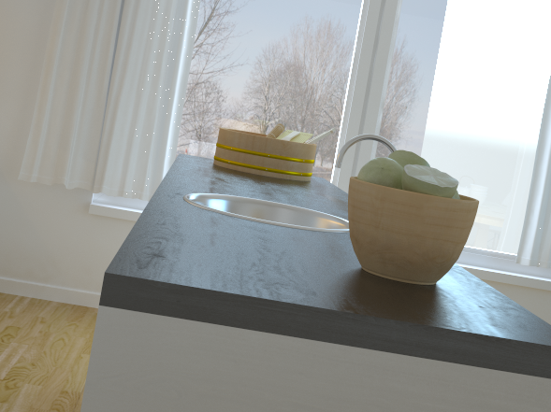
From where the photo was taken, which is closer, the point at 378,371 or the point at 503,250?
the point at 378,371

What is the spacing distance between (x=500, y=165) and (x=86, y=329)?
2.37 metres

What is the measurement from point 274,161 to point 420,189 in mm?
1739

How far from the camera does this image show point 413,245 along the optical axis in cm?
126

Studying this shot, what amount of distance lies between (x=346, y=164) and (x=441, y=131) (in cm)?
56

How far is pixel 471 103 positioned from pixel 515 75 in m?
0.29

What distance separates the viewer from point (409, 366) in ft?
3.39

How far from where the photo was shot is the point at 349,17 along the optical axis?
176 inches

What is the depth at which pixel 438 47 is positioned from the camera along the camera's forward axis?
4.52 metres

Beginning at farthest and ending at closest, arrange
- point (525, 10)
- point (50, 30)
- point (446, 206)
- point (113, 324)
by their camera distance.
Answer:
point (525, 10) > point (50, 30) > point (446, 206) > point (113, 324)

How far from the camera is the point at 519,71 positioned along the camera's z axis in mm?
4572

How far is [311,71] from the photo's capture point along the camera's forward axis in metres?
4.48

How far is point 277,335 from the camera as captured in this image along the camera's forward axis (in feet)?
3.33

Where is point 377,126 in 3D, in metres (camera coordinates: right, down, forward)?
(0.56, -0.44, 4.53)

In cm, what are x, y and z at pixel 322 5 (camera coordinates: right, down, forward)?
(26, -109, 444)

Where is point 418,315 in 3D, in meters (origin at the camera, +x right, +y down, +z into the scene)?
(0.18, 0.14, 1.08)

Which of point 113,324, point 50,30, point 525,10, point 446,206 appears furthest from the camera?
point 525,10

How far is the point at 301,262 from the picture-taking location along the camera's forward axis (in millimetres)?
1304

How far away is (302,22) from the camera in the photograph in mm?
4446

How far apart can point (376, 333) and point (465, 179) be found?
372 centimetres

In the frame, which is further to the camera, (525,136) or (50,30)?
(525,136)

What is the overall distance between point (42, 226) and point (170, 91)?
0.99 m
